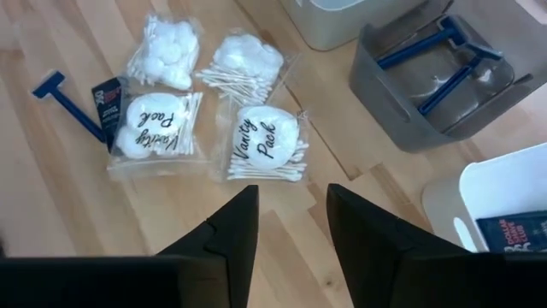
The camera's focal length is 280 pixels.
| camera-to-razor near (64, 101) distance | 32.8 centimetres |
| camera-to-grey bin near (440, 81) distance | 33.0 centimetres |
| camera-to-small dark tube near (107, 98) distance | 32.9 centimetres |
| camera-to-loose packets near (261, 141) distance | 29.5 centimetres |
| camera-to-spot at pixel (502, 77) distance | 32.8 centimetres |
